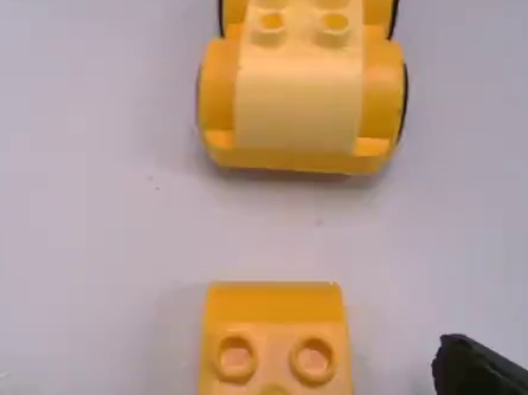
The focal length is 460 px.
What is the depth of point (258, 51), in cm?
12.5
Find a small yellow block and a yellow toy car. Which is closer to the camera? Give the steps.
Small yellow block: at (274, 376), depth ≈ 9.6 cm
Yellow toy car: at (301, 108), depth ≈ 12.2 cm
Depths: 9.6 < 12.2
Answer: small yellow block
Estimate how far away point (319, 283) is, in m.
0.11
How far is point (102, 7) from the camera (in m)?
0.21
